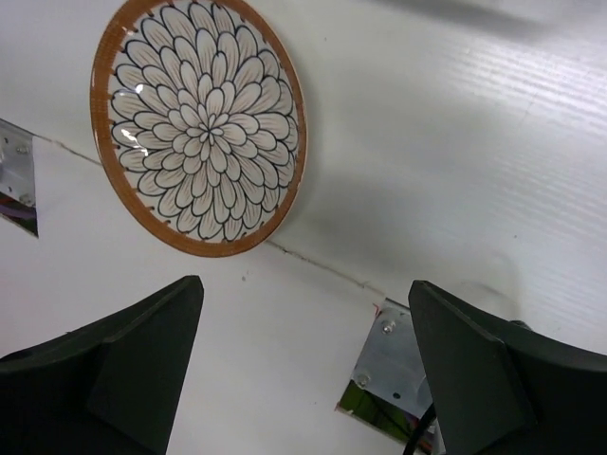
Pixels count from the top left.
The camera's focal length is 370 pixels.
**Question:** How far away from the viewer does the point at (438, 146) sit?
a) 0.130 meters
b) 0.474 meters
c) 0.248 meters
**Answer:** c) 0.248 meters

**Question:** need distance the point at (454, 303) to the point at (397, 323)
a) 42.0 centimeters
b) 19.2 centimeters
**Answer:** b) 19.2 centimeters

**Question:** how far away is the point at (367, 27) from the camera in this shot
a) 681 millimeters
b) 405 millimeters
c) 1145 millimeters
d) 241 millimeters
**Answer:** d) 241 millimeters

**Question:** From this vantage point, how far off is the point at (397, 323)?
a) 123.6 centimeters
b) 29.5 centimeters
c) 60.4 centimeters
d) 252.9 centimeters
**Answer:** b) 29.5 centimeters

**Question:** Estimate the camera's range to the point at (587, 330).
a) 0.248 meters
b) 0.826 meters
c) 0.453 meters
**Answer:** a) 0.248 meters

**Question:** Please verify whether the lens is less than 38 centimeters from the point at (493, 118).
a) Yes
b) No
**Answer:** a) Yes

